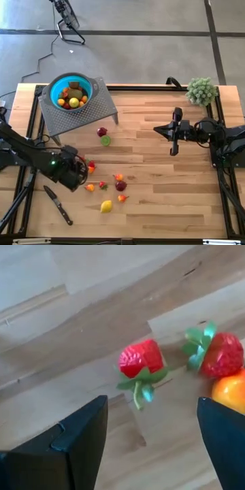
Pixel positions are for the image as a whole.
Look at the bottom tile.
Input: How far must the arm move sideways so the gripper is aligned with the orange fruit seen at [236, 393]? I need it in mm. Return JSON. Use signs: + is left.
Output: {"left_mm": -58}
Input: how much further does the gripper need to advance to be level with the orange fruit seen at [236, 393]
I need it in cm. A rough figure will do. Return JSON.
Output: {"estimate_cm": 3}
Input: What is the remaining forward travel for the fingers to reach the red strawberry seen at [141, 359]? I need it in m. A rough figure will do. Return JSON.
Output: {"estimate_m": 0.04}
